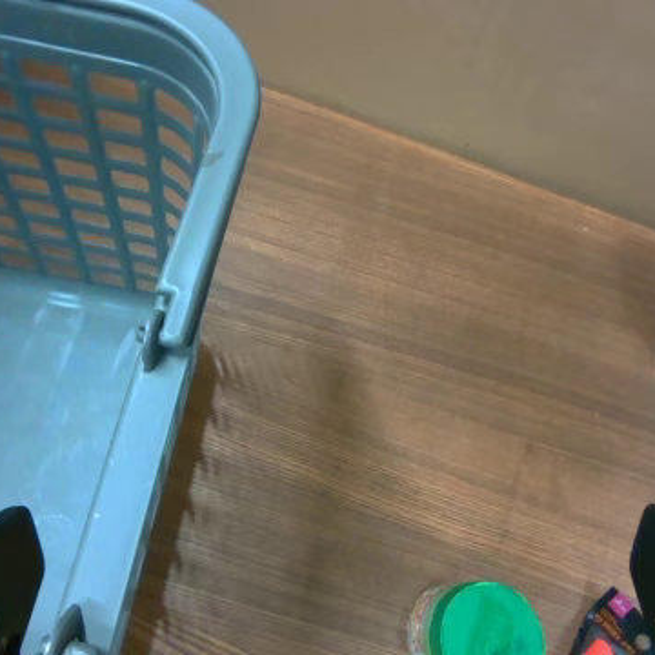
### So how far away from us is the grey basket at column 4, row 137 in this picture? Give it in inches. Answer in a sentence.
I'd estimate 13.2 in.

### What left-right shift would put the TCP in line with the grey basket at column 4, row 137? Give it in inches. Tell me briefly.
Roughly 7.5 in left.

